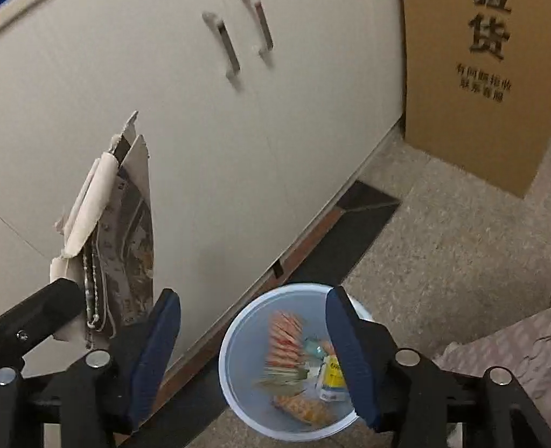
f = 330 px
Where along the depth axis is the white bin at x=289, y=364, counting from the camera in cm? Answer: 65.5 cm
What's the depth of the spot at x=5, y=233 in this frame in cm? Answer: 28.8 cm
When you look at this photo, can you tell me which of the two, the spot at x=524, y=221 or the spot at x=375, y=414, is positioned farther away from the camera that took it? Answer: the spot at x=524, y=221
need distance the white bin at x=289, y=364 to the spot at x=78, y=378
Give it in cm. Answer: 65.0 cm
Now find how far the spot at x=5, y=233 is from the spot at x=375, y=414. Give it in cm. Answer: 39.9 cm
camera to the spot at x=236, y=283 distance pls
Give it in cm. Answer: 69.9 cm
